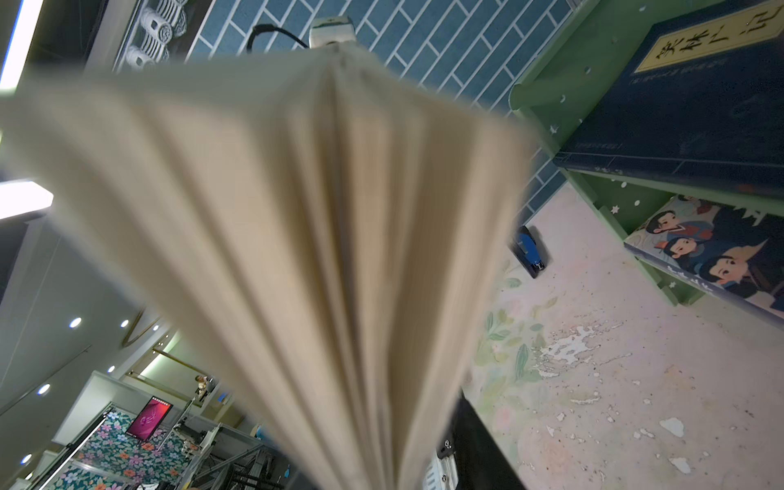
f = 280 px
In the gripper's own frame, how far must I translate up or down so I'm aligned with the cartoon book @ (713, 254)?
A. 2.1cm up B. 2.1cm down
B
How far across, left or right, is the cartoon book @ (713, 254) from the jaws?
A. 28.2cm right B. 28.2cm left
A
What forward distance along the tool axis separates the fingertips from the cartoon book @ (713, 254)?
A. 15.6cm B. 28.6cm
A
